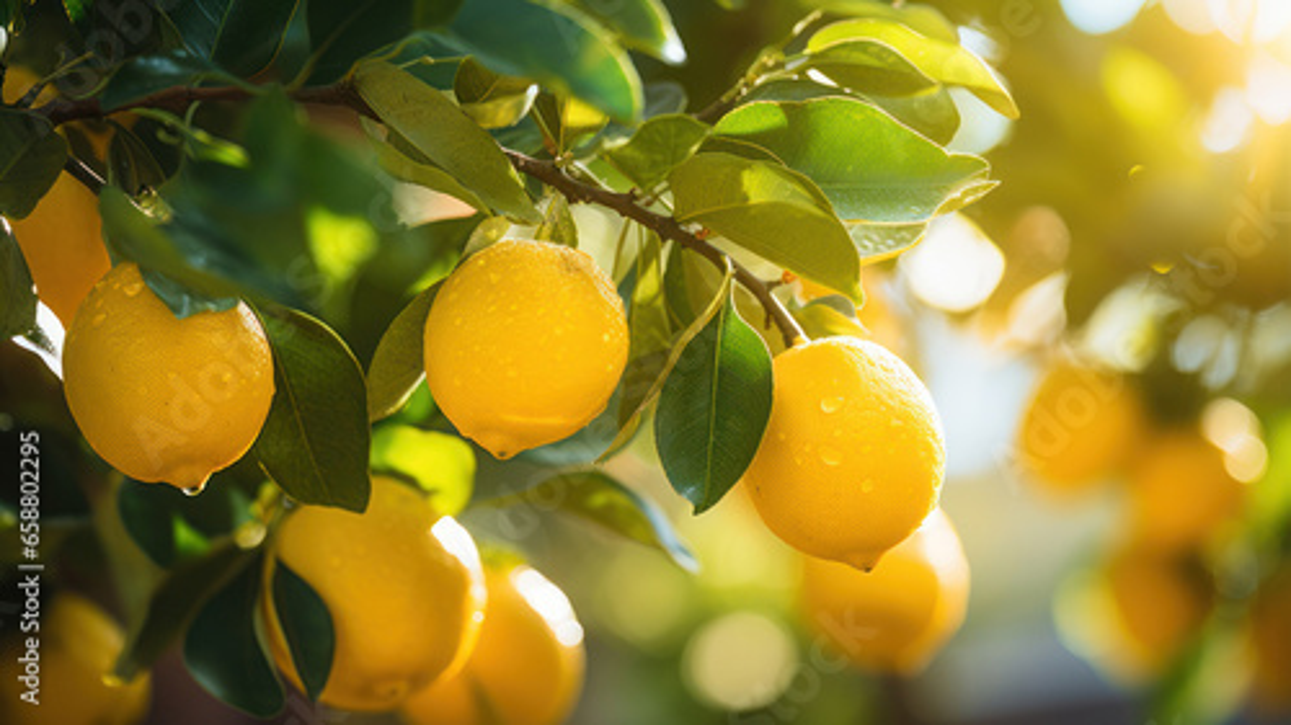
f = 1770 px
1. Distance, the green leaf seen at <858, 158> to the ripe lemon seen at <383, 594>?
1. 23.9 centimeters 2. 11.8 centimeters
1
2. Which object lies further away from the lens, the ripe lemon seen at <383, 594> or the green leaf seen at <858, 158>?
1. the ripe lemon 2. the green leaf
1
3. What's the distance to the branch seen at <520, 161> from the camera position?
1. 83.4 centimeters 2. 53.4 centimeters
2
